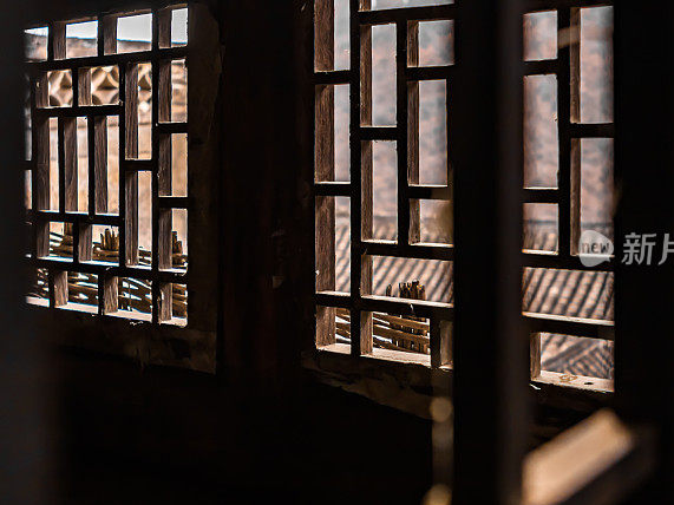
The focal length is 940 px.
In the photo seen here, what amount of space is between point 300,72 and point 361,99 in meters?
0.31

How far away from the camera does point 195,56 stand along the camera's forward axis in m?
3.63

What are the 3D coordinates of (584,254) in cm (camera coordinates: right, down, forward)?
(71, 1, 268)

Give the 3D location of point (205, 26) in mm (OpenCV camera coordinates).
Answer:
(-494, -854, 3568)

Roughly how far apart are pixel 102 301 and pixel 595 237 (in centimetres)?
222

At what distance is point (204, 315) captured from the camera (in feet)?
12.0

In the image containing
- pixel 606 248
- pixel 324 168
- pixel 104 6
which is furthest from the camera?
pixel 104 6

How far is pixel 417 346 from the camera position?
3.92 meters

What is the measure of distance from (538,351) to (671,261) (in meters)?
2.09

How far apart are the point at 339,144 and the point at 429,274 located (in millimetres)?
1811

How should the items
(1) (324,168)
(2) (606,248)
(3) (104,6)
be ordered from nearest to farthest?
(2) (606,248) → (1) (324,168) → (3) (104,6)

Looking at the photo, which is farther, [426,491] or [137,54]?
[137,54]

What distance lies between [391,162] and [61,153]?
15.0ft

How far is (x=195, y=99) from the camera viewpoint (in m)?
3.64

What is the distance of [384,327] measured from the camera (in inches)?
170

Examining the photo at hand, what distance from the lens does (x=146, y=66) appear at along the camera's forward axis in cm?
963

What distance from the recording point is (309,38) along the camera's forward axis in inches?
129

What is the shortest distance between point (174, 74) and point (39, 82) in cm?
608

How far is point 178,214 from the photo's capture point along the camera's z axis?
978 centimetres

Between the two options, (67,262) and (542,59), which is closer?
(542,59)

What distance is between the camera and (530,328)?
278 centimetres

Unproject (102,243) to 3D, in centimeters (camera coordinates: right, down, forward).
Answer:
(-144, -5, 583)
